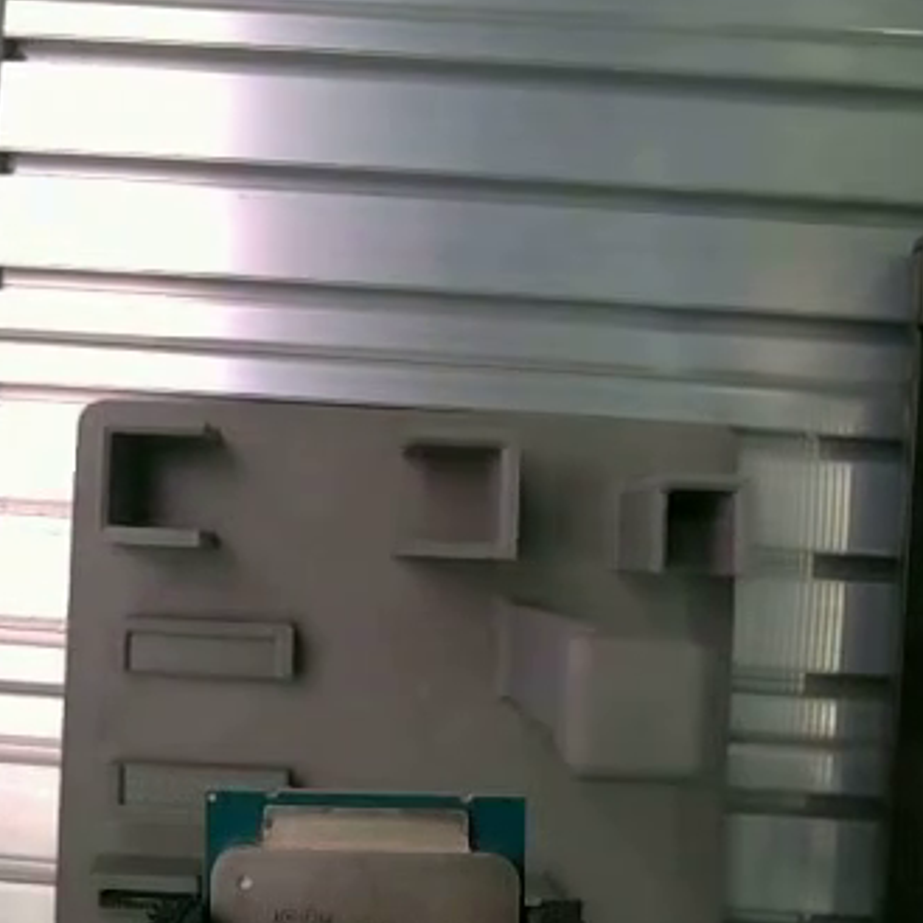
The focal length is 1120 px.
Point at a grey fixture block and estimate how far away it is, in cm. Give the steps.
Position in the image: (203, 649)
Edges: (124, 645), (295, 653)
Apparent size = sqrt((295 - 124)**2 + (653 - 645)**2) = 171 px
True size ~ 5.5 cm
Depth = focal length * true size / apparent size = 1120 * 5.5 / 171 = 36.0 cm
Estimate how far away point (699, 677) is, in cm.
22.4
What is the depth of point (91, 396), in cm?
37.8
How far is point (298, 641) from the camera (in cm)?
36.4
